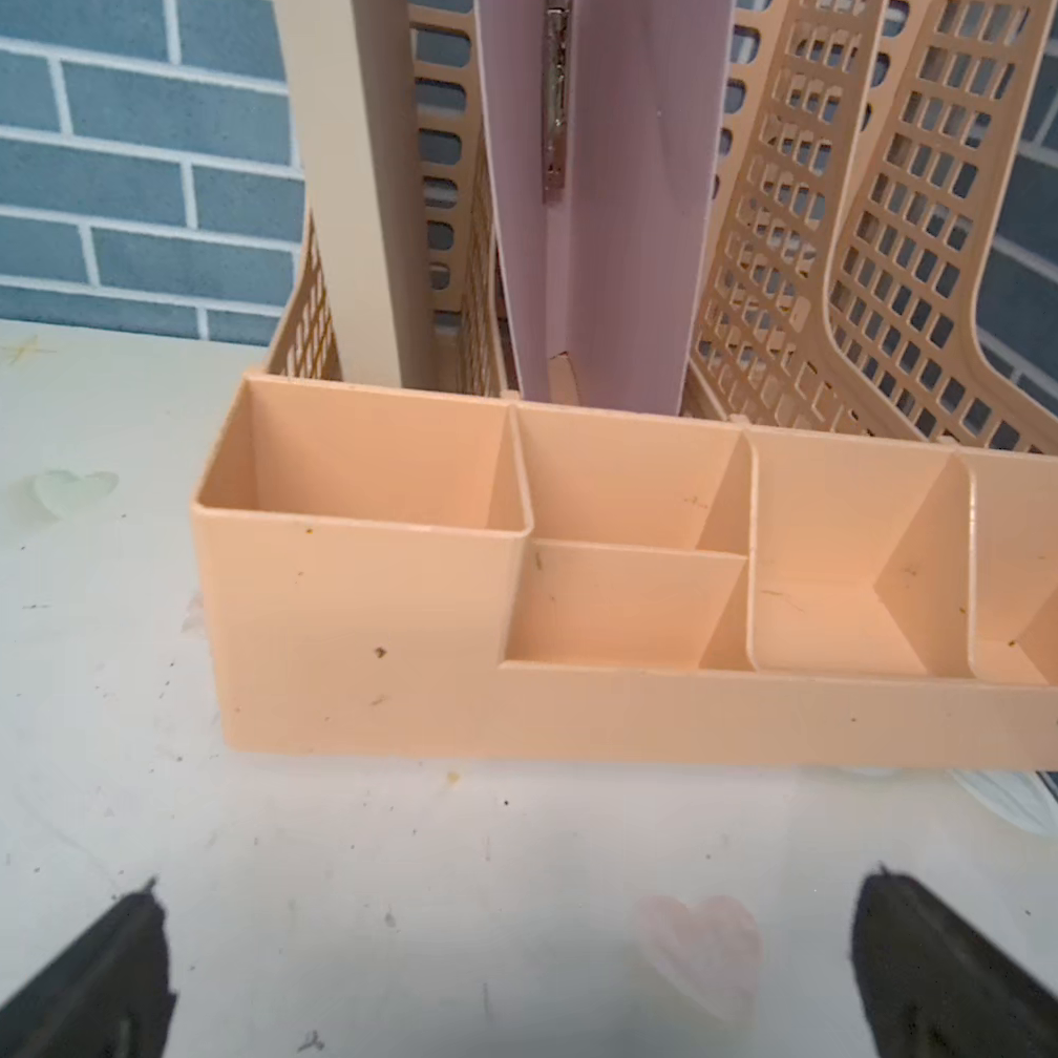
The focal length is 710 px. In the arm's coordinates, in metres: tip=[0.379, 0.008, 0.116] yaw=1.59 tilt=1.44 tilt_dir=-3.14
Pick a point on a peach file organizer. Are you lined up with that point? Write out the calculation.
Peach file organizer: pixel (682, 703)
Going straight down, the gripper lands: below the image
Offset right in the image: about 0.068 m
Offset up in the image: about 0.102 m
Image right, in the arm's axes = (cos(yaw), sin(yaw)) = (cos(1.59), sin(1.59)) = (-0.019, 1.000)
Image up, in the arm's axes = (-sin(yaw), cos(yaw)) = (-1.000, -0.019)
Move = offset right * image right + offset up * image up = 0.068 * (-0.019, 1.000) + 0.102 * (-1.000, -0.019) = (-0.103, 0.066) m
New position = tip + move = (0.379, 0.008) + (-0.103, 0.066) = (0.276, 0.074) m
Length of the move = sqrt((-0.103)^2 + 0.066^2) = 0.122 m
Lined up (within 0.02 m)? 0.122 >= 0.02, so no
